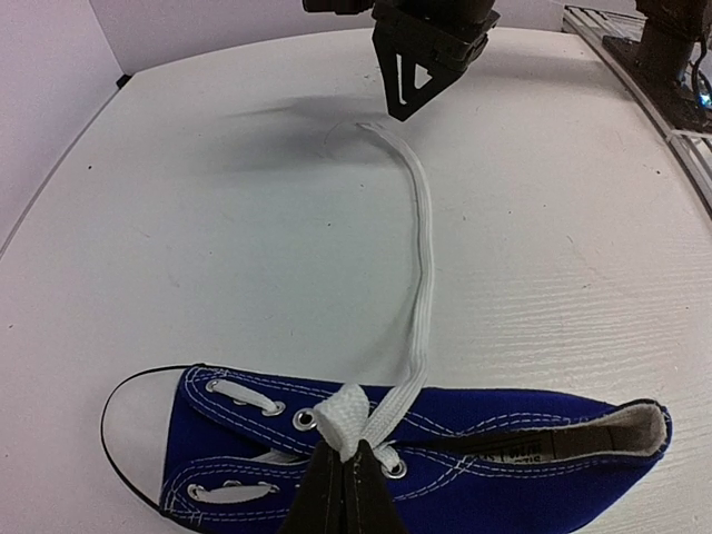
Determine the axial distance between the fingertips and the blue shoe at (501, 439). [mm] 18 millimetres
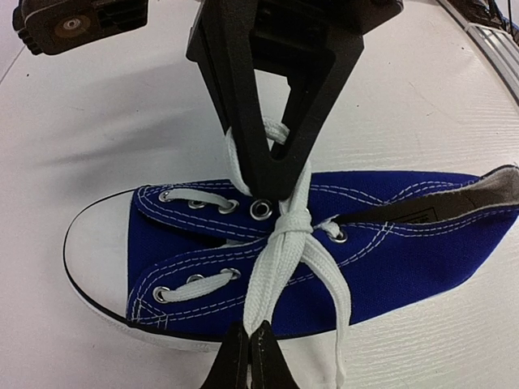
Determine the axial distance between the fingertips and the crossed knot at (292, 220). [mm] 25 millimetres
